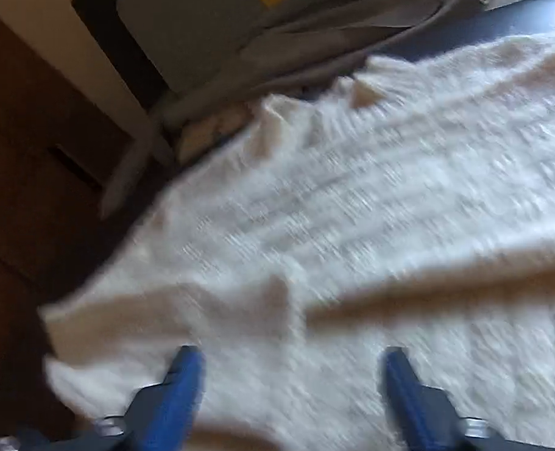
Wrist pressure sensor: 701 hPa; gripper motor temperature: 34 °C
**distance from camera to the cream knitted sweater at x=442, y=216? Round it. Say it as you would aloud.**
sixteen centimetres

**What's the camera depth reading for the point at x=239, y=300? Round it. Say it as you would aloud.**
twenty-one centimetres

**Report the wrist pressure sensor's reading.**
701 hPa

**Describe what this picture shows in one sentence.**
A cream, textured knitted garment or cloth lies spread over a dark surface, with two dark blue gripper fingers at the bottom edge and a grey-brown fabric item behind it.

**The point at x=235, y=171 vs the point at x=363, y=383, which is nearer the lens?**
the point at x=363, y=383

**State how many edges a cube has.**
12 edges

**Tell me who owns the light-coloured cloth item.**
Can't tell from the photo.

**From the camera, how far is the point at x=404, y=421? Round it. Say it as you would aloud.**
eight centimetres

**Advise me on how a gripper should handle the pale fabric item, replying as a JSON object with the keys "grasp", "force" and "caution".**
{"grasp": "pinch a raised fold or an edge", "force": "gentle but firm enough not to slip", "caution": "lift slowly and avoid snagging or stretching the material"}

